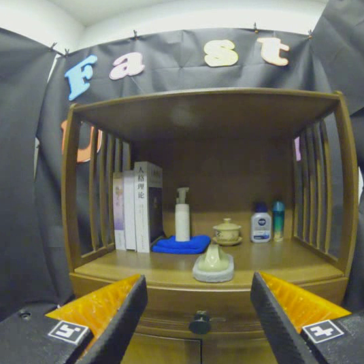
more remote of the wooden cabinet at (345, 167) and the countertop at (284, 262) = countertop
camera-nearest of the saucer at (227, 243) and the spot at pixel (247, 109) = spot at pixel (247, 109)
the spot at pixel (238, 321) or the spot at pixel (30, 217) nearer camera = spot at pixel (238, 321)
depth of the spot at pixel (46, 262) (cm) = 101.3
